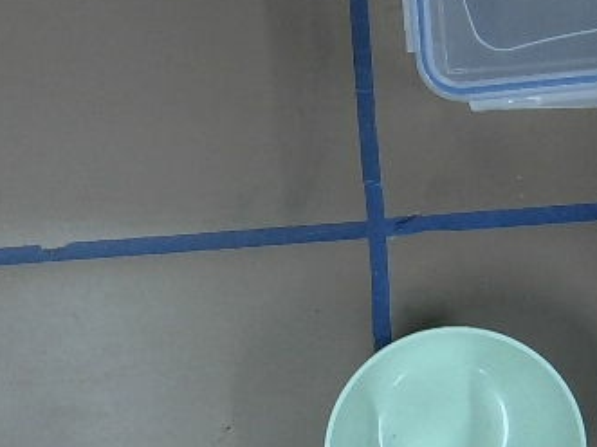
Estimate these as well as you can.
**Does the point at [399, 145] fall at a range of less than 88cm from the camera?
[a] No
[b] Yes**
b

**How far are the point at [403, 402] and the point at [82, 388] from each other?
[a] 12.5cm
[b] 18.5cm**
b

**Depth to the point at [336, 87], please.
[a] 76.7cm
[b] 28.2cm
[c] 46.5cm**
c

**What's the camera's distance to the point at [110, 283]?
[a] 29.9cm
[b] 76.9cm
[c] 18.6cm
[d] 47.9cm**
d

